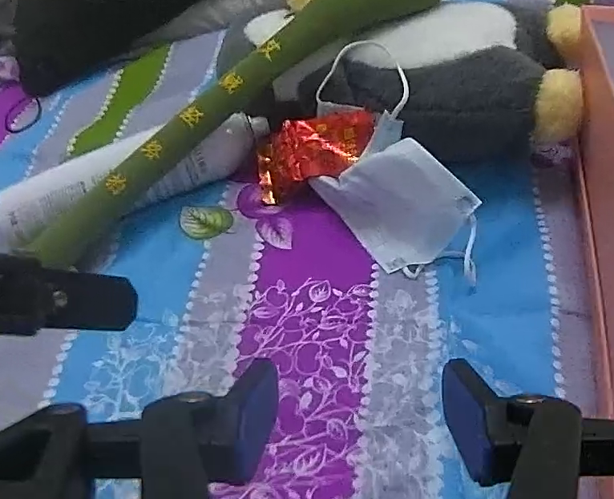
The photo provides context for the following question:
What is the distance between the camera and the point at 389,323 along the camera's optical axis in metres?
0.34

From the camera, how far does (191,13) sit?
65.5 centimetres

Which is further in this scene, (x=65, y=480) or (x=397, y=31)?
(x=397, y=31)

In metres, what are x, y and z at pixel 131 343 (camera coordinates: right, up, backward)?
(-0.112, -0.060, -0.367)

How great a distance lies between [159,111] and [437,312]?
1.159ft

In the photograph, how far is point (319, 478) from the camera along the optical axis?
0.28 m

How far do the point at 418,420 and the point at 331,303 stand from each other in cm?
10.4

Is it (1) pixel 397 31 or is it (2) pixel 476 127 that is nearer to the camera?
(2) pixel 476 127

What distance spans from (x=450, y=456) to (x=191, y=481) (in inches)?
8.97

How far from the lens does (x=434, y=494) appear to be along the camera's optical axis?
26.0 centimetres

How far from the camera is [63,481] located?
0.07 meters

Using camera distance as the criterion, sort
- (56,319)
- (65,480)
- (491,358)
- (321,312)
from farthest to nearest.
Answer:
(321,312), (491,358), (56,319), (65,480)

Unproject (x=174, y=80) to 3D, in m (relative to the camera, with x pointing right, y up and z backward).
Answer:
(-0.143, 0.179, -0.608)

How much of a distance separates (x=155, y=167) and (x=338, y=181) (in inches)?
5.20

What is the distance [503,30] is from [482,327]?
0.755 feet

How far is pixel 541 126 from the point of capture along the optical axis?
361mm

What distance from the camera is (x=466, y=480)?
0.26 meters

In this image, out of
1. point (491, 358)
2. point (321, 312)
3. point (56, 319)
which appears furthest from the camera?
point (321, 312)

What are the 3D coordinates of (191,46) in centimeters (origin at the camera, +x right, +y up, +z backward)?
(-13.4, 22.8, -64.1)

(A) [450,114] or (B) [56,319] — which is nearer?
(B) [56,319]

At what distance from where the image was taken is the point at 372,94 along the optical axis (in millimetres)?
413

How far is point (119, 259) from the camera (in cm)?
42.7

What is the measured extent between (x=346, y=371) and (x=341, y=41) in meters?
0.24
